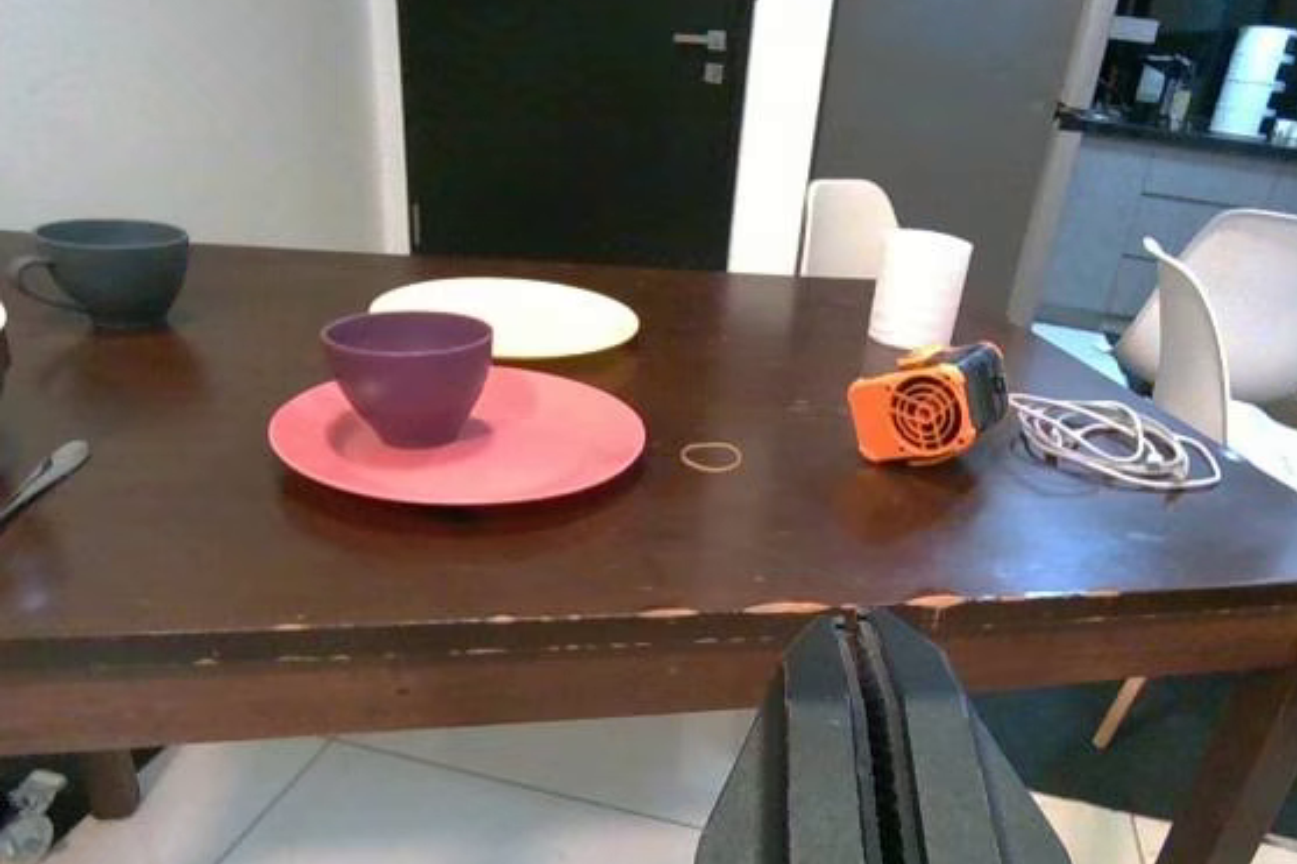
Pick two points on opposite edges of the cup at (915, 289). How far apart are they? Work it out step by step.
Actual size: about 7.9 cm
Edge pixels: (876, 281), (960, 299)
Size in pixels = sqrt((960 - 876)^2 + (299 - 281)^2) = 86 px
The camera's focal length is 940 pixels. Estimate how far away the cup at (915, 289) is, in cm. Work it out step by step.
Depth = focal length * actual size / size in pixels = 940 * 7.9 / 86 = 86.3 cm
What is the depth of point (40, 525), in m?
0.448
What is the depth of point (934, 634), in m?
0.489
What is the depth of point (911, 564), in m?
0.504
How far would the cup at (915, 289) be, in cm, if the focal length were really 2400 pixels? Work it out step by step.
Depth = focal length * actual size / size in pixels = 2400 * 7.9 / 86 = 220.5 cm
